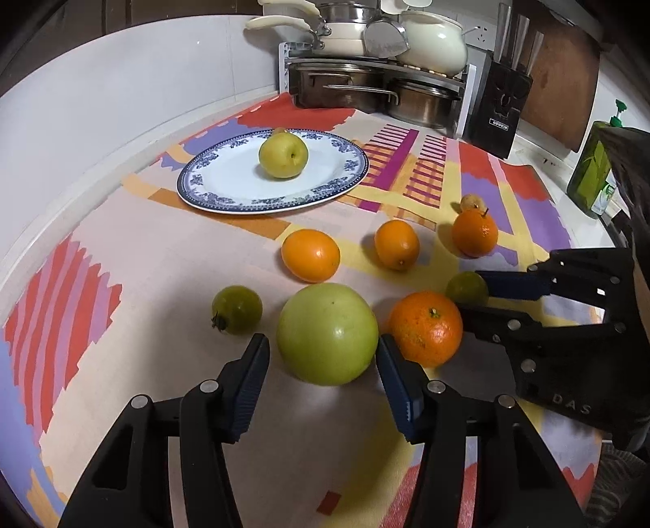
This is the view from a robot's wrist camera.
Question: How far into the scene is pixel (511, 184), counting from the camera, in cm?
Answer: 28.6cm

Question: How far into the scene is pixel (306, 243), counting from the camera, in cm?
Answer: 14.8cm

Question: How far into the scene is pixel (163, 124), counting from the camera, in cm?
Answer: 28.0cm

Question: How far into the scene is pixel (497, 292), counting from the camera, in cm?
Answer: 13.7cm

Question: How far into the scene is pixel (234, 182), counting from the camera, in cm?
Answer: 24.2cm

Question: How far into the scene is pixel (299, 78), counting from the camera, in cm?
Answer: 40.9cm

